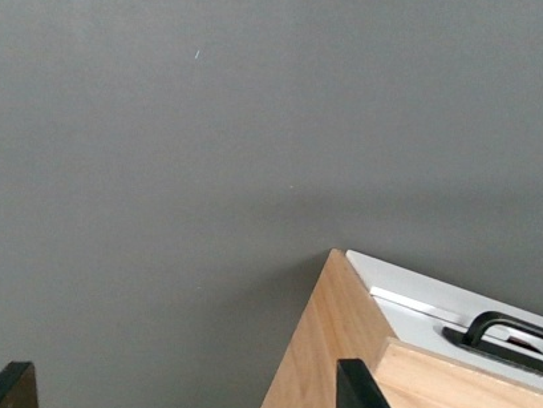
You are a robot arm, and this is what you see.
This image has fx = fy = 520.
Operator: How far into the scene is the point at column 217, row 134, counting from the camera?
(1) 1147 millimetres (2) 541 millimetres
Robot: 2
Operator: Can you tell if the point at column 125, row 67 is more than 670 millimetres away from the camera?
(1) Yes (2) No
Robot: 2
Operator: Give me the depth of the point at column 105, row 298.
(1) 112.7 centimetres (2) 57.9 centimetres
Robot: 2
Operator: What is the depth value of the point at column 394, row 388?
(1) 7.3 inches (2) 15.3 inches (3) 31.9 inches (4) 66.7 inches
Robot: 2
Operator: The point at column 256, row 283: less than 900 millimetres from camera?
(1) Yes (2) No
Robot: 1
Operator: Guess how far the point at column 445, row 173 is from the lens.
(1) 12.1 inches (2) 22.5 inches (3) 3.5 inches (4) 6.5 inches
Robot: 2
